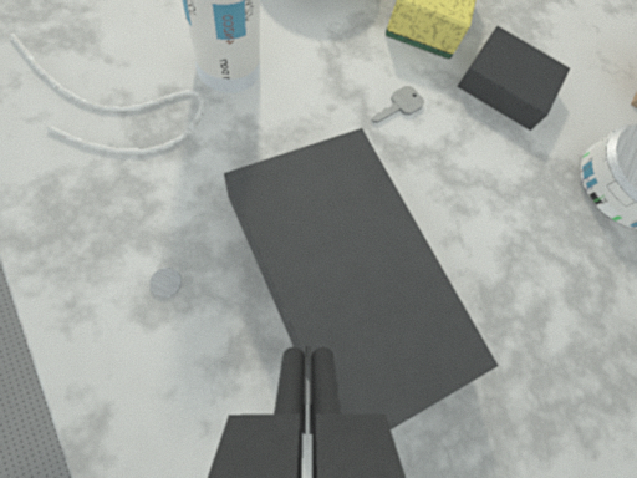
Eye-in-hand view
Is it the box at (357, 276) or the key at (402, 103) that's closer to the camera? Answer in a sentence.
Of the box at (357, 276) and the key at (402, 103), the shallower in depth is the box.
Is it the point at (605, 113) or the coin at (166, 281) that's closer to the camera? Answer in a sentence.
Of the point at (605, 113) and the coin at (166, 281), the shallower in depth is the coin at (166, 281).
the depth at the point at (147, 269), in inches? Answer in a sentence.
The camera sees the point at (147, 269) at a depth of 9.7 inches.
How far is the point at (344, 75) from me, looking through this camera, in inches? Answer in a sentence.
The estimated depth of the point at (344, 75) from the camera is 12.8 inches.
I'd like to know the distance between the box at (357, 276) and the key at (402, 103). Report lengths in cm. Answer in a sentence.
The distance separating the box at (357, 276) and the key at (402, 103) is roughly 17.3 centimeters.
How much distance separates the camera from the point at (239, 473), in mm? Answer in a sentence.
From where the picture was taken, the point at (239, 473) is about 81 millimeters away.
